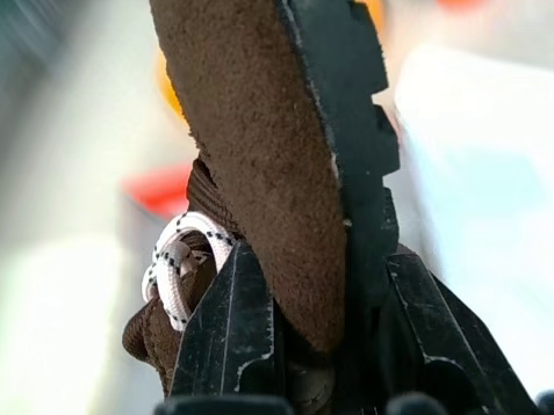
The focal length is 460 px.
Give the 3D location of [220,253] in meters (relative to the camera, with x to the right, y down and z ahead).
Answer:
(-0.011, 0.009, 0.093)

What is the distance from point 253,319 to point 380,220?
0.073 ft

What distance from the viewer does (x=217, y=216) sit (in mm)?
97

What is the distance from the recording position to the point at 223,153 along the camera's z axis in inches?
2.62

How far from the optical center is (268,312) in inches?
2.55

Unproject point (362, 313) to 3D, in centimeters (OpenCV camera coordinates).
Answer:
(1.3, 1.6, 6.6)

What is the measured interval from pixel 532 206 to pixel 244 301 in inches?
7.14

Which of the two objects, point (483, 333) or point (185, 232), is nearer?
point (483, 333)

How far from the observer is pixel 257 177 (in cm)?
6.2

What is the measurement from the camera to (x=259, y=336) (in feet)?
0.199

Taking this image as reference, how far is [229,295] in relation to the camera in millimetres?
70

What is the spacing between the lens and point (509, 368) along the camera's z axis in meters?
0.061

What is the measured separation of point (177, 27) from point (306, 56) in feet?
0.070

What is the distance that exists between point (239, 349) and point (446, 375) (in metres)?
0.028

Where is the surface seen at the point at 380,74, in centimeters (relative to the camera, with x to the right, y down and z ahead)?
(1.4, -1.8, 6.2)

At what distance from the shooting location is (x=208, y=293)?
0.071m

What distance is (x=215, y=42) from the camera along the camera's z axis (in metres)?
0.062

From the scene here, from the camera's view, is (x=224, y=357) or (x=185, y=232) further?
(x=185, y=232)

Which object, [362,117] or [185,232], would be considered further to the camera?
[185,232]

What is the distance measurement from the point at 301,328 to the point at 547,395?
0.035 meters
